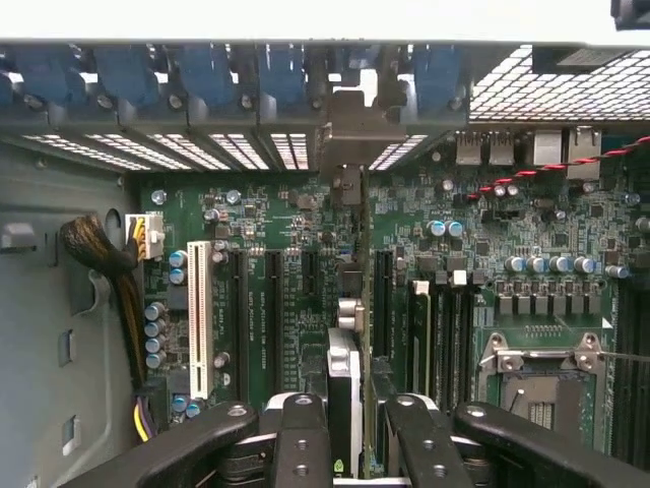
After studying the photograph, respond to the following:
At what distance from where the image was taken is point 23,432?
5.72 inches

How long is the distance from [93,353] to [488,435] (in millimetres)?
177

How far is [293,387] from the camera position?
0.760 ft

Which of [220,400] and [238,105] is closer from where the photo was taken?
[238,105]

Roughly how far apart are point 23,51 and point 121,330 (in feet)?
0.510

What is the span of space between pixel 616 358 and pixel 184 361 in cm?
25.3

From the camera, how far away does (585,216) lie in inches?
9.04

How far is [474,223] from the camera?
22.8 cm

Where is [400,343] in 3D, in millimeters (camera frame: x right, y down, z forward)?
(44, 54, 231)

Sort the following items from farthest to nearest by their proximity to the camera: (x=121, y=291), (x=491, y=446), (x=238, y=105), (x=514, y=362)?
(x=514, y=362)
(x=121, y=291)
(x=238, y=105)
(x=491, y=446)

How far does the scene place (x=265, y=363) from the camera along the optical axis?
0.230 m

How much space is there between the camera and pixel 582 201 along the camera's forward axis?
0.229m

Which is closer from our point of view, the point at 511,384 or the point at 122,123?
the point at 122,123

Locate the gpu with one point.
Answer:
(351, 345)

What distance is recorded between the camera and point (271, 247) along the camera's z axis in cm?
22.7

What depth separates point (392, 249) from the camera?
0.748 feet

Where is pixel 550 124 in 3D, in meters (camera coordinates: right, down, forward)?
(0.110, -0.060, 0.192)

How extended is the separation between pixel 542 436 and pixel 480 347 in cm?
15.0
